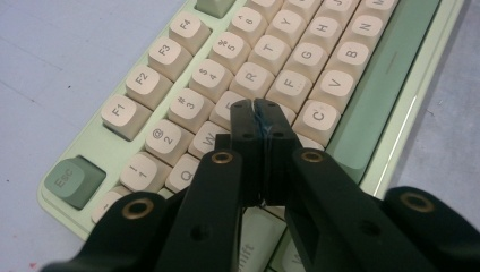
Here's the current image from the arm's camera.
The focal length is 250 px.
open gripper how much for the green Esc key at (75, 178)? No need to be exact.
2 cm
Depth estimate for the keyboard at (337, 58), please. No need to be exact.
12 cm
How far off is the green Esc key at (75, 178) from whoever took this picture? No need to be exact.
11 cm
